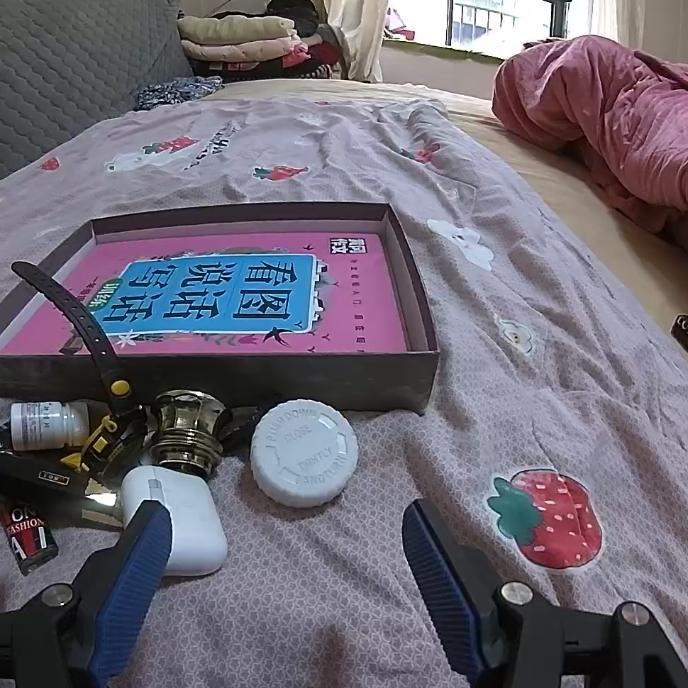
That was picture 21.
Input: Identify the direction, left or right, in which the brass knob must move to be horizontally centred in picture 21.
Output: Right.
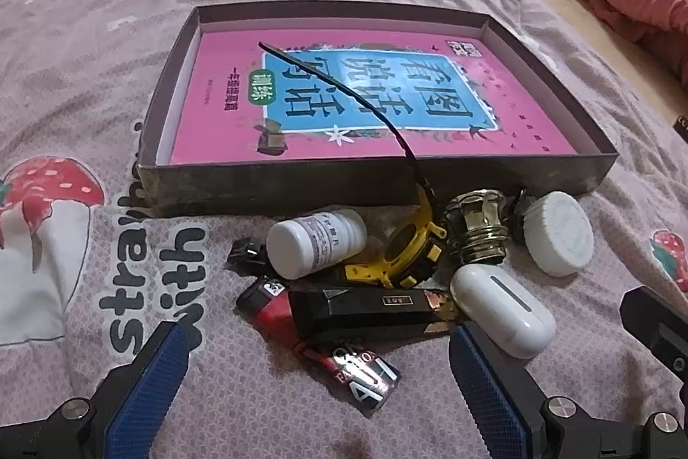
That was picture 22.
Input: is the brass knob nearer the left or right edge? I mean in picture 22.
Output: Right.
